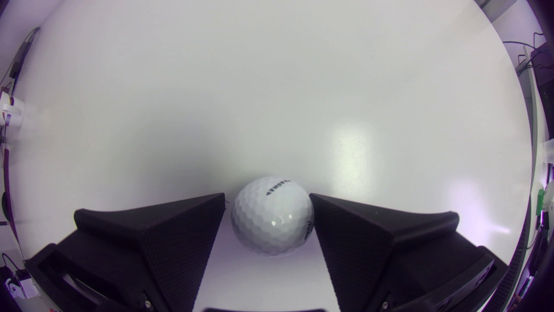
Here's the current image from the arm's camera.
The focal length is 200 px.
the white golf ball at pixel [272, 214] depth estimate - 9.1cm
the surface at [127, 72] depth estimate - 14.0cm
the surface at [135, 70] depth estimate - 13.9cm
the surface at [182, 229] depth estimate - 6.8cm
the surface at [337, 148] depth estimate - 12.3cm
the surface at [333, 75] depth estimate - 12.8cm
